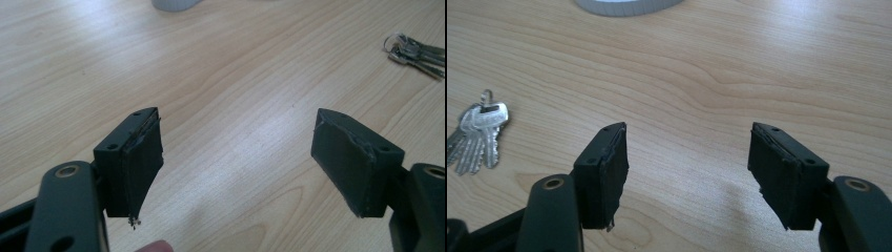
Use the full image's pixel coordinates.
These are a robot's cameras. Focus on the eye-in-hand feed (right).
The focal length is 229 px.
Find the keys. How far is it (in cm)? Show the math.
Location: (479, 137)
Opposite edges: (467, 171), (487, 89)
Size in pixels = √((487 − 467)² + (171 − 89)²) = 84 px
Actual size ≈ 6.4 cm
Distance from the camera = focal length × actual size / size in pixels = 229 × 6.4 / 84 = 17.4 cm
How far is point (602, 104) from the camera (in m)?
0.18
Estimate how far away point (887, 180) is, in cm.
12.9
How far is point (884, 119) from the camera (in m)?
0.15
